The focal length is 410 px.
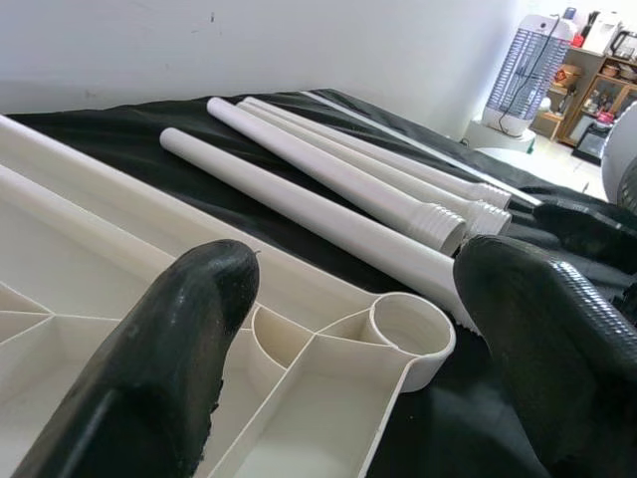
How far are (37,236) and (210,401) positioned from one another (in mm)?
311

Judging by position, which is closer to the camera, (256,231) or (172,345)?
(172,345)

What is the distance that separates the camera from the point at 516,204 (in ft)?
1.71

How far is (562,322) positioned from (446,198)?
0.39 meters

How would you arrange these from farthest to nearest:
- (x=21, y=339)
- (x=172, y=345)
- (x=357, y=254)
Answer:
(x=357, y=254), (x=21, y=339), (x=172, y=345)

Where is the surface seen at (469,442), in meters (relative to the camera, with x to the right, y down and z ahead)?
(0.089, 0.125, 0.242)

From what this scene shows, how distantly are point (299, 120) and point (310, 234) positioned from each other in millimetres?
243

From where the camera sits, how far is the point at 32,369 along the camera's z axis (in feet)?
0.69

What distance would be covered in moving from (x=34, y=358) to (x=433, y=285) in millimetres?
269

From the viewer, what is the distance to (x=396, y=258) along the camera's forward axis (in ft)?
1.14

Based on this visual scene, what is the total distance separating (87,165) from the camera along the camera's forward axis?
359mm

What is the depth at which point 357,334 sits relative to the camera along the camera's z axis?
26.4cm

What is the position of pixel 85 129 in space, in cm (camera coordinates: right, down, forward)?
(-28.0, -12.6, 47.6)

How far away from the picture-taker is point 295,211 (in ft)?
1.31

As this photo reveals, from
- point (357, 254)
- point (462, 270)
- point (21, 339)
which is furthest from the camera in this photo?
point (357, 254)

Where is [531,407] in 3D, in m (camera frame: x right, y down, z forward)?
(0.037, 0.030, 0.071)

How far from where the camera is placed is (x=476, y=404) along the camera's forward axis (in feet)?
0.87

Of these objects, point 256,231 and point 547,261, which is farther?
point 256,231

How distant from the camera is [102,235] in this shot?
31.3 cm

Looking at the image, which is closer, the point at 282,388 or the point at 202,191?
the point at 282,388

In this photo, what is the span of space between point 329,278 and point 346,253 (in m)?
0.10

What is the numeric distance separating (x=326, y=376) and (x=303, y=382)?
0.049 feet

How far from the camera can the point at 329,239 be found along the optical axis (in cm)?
38.8
